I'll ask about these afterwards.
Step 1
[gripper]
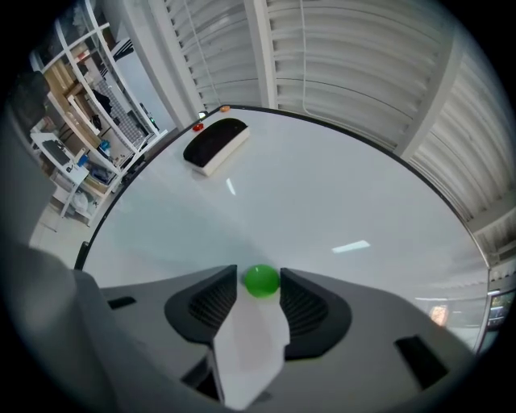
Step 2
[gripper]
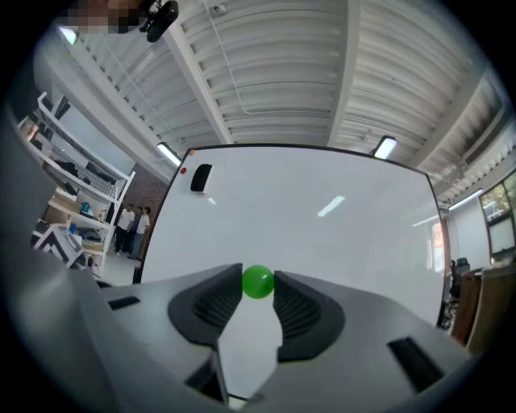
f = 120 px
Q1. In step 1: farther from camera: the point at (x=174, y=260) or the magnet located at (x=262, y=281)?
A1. point at (x=174, y=260)

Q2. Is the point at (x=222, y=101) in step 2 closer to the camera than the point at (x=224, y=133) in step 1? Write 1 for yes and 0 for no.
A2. 0

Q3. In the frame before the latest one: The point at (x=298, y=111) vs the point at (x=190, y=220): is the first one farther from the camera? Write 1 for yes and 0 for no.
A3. 1

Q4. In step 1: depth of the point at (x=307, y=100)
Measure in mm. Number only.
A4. 1080

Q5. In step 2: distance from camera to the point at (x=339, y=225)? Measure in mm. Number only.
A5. 292

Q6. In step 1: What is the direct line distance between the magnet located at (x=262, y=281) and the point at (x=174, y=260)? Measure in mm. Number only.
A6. 106

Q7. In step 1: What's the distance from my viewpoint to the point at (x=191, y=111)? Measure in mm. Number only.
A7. 2109

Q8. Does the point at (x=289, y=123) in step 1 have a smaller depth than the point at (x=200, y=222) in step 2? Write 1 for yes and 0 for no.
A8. 1

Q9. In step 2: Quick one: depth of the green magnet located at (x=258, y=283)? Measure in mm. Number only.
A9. 101

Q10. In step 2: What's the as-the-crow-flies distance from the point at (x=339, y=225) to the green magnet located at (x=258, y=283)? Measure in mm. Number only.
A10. 294

